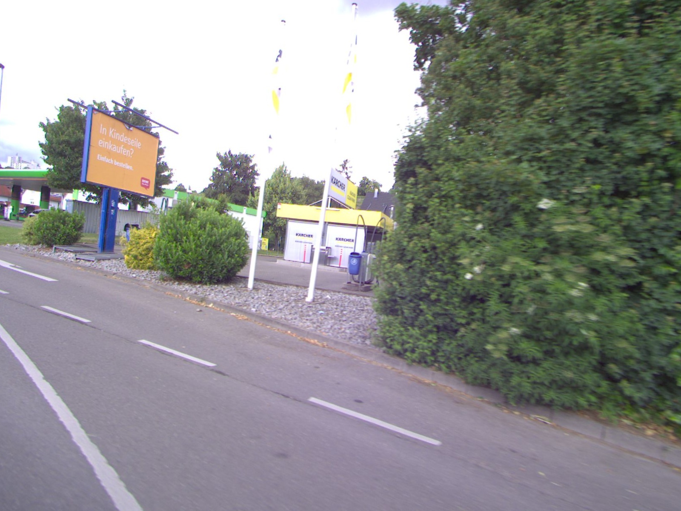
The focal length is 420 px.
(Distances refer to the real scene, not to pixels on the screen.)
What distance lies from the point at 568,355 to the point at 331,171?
701 cm

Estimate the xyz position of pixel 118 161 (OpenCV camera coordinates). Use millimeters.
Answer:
(-8870, -3596, 16550)

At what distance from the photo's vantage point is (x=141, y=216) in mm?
27552

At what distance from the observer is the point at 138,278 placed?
12212 mm

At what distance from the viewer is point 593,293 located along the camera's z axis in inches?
175

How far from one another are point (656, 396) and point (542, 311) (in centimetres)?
148

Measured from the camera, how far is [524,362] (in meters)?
5.34

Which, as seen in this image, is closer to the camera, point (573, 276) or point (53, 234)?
point (573, 276)

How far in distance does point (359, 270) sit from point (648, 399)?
10.0 metres

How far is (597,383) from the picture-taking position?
14.9ft

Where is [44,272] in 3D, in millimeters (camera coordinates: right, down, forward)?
(-8827, 484, 12206)

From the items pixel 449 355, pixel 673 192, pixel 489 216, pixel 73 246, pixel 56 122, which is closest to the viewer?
pixel 673 192

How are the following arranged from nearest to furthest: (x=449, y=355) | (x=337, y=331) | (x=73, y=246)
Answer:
1. (x=449, y=355)
2. (x=337, y=331)
3. (x=73, y=246)

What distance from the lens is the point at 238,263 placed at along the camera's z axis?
40.0 feet

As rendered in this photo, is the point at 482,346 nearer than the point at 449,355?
Yes

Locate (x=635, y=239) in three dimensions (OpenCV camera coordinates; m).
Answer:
(3.02, -0.15, 4.42)

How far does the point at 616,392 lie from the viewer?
15.8 ft

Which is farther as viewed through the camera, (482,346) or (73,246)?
(73,246)

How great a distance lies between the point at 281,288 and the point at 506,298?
793cm

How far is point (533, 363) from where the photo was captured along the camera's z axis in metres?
5.14

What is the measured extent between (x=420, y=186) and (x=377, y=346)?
8.57 feet

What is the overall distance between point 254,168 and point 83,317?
52.3 metres

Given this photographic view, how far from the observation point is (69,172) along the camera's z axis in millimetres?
22237
